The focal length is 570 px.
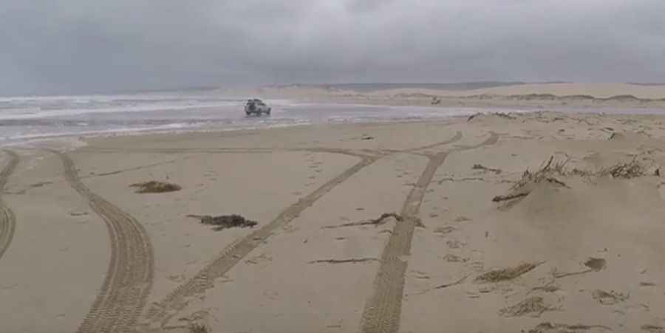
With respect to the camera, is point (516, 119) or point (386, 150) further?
point (516, 119)

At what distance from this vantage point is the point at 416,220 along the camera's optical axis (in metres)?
7.39

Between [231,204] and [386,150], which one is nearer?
[231,204]

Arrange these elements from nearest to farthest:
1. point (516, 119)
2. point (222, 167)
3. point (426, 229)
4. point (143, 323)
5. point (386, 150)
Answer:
point (143, 323) → point (426, 229) → point (222, 167) → point (386, 150) → point (516, 119)

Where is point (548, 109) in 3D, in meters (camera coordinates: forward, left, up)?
(48.47, -18.37, 4.84)

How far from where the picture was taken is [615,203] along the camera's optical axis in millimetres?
6816

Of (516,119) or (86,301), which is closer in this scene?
(86,301)

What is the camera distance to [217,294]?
513 cm

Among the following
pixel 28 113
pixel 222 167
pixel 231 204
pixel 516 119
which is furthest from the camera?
pixel 28 113

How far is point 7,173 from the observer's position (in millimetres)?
12359

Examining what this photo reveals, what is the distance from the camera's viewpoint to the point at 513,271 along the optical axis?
17.6 feet

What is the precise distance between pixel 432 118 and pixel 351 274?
30.1 meters

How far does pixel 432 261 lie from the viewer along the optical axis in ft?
19.1

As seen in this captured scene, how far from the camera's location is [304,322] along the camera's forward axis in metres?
4.59

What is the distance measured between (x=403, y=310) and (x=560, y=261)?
1.80 metres

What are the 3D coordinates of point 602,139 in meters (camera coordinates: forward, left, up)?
(17.38, -8.23, 0.81)

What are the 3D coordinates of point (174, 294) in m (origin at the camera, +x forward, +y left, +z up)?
(5.14, 1.42, -1.15)

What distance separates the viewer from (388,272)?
5578mm

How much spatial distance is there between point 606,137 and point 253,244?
633 inches

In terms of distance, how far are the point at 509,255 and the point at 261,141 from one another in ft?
44.4

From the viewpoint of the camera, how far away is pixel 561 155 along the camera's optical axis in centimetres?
1334

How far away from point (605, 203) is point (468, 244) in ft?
6.06

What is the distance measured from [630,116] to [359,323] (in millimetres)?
33993
